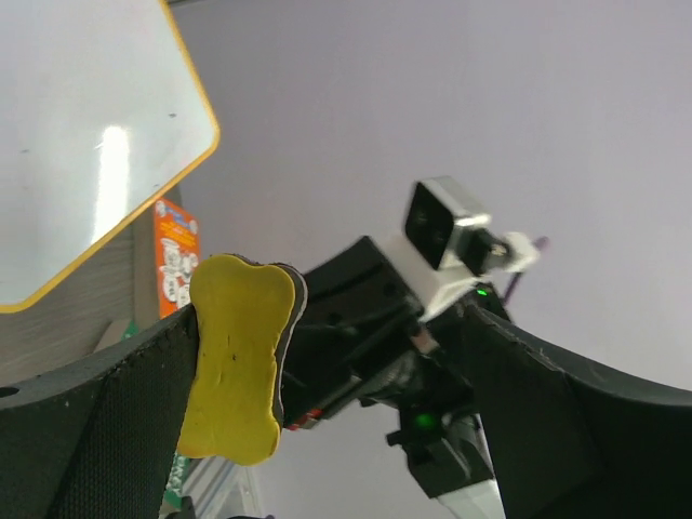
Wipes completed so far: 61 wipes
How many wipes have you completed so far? 61 wipes
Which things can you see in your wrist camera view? Whiteboard, yellow eraser, orange box, robot arm, gripper fingers, pale wall
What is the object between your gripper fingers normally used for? Wiping a whiteboard clean
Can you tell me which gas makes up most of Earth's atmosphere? Nitrogen
How far are the yellow bone-shaped eraser near 236,358 and point 541,140 from each other? about 0.643 m
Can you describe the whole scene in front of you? Two dark gripper fingers reach in from the bottom corners, with a yellow bone-shaped eraser by the left one. A whiteboard with a yellow border is at the upper left, near an orange box. Behind them, a black and white robot arm with green lights stands against a plain pale wall.
How far away from the viewer does the yellow bone-shaped eraser near 236,358 sit? about 0.144 m
